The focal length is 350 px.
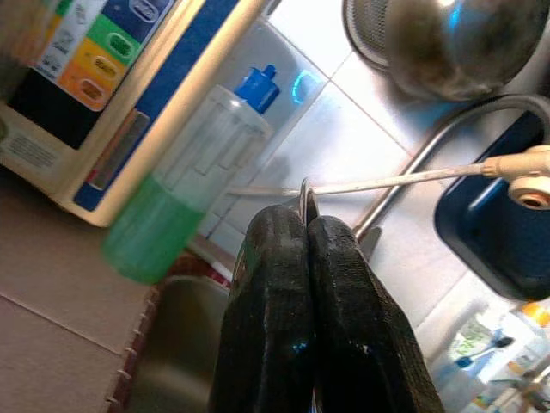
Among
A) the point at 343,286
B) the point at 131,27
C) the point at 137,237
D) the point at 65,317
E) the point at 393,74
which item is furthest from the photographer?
the point at 393,74

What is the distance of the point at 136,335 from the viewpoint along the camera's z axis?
0.239 meters

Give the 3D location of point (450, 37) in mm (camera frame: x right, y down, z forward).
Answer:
(171, -170, 333)

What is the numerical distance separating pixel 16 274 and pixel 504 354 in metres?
0.645

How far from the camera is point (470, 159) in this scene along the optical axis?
1.603 ft

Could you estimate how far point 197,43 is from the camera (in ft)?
0.801

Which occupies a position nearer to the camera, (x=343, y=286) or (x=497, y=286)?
(x=343, y=286)

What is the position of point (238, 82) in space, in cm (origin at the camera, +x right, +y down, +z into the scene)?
(-3.0, -10.2, 27.3)

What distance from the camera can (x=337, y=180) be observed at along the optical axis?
47.8 cm

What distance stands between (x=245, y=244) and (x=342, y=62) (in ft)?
1.358

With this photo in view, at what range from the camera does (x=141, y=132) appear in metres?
0.255

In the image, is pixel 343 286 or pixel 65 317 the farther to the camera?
pixel 65 317

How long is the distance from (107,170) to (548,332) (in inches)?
26.85

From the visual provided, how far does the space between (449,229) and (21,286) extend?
0.497 metres

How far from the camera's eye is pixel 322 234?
80mm

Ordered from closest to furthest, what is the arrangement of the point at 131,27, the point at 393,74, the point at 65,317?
the point at 65,317 < the point at 131,27 < the point at 393,74

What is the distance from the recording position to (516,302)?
1.912 feet

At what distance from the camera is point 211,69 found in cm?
25.4

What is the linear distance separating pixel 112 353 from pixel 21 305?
0.057 m

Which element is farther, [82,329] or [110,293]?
[110,293]

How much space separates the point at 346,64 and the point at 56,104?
0.336 m

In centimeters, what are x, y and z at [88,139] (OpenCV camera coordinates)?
(-13.6, -5.1, 24.8)

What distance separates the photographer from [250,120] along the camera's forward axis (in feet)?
0.866
